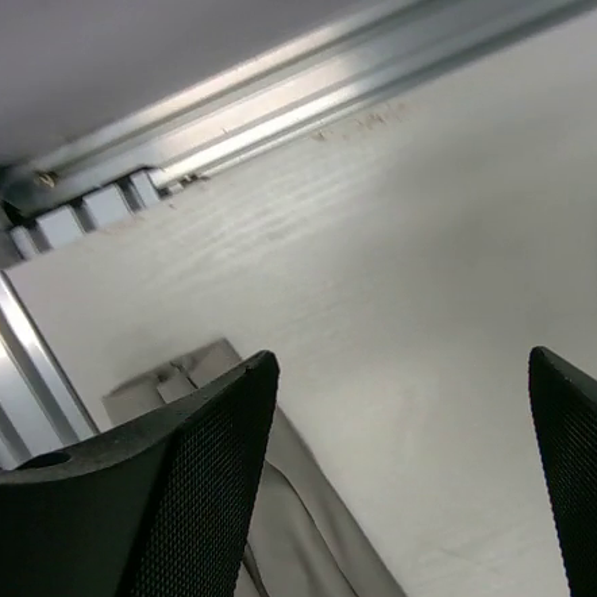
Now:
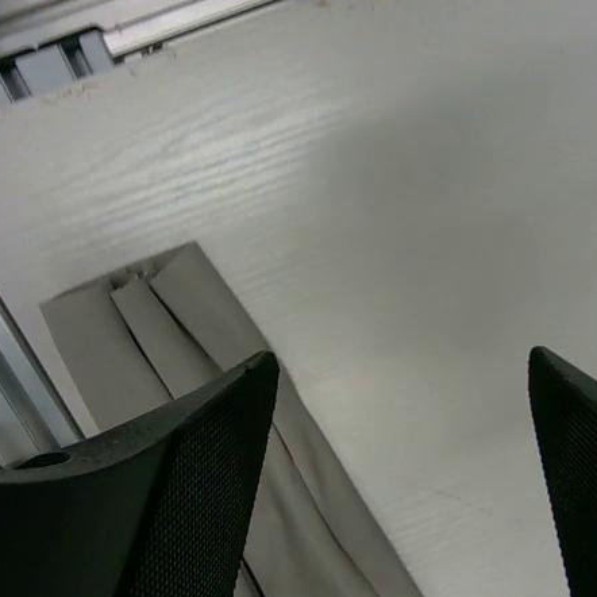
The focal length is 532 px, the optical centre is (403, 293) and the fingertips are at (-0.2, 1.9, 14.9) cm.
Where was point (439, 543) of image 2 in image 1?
out of view
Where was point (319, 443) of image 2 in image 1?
[338, 509]
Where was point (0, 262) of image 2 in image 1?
[73, 362]
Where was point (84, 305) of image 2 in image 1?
[136, 397]
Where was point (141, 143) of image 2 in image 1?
[180, 261]
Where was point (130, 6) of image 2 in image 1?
[172, 143]
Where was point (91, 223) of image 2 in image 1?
[141, 328]
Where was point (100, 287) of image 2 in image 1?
[149, 381]
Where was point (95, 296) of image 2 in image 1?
[145, 389]
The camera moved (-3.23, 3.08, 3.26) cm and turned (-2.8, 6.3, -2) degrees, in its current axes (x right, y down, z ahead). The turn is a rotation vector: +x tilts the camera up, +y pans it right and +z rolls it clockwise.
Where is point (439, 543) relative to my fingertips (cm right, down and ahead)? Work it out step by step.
Match in image 1: out of view, so can't triangulate
Estimated depth ≈ 30.7 cm
Right of the camera ≈ 2.1 cm
Down from the camera ≈ 14.6 cm
From the fingertips = (right, down, depth) - fingertips = (2.1, 14.6, 30.7) - (-0.2, 1.9, 14.9) = (2.3, 12.7, 15.8) cm
Between the fingers? no
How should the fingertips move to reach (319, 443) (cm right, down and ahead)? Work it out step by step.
Match in image 1: (338, 509)
Lens distortion: small
Corrected for the turn = (338, 509) rotated by (2.8, -6.3, 2) degrees = (272, 480)
Disparity in x = 272 - 319 = -47 px
Pixels from centre = 272 - 403 = -131 px
Depth = (focal length * move right - pixels from centre * move ahead) / disparity = (532 * (-3.23) - (-131) * 3.26) / (-47) = (-1718.36 - (-427.06)) / (-47) = -1291.3 / (-47) = 27.5 cm
Right of the camera = (x - centre x) * depth / focal length = (319 - 403) * 27.5 / 532 = -4.3 cm
Down from the camera = (y - centre y) * depth / focal length = (443 - 293) * 27.5 / 532 = 7.8 cm
From the fingertips = (right, down, depth) - fingertips = (-4.3, 7.8, 27.5) - (-0.2, 1.9, 14.9) = (-4.1, 5.9, 12.6) cm
Between the fingers? no
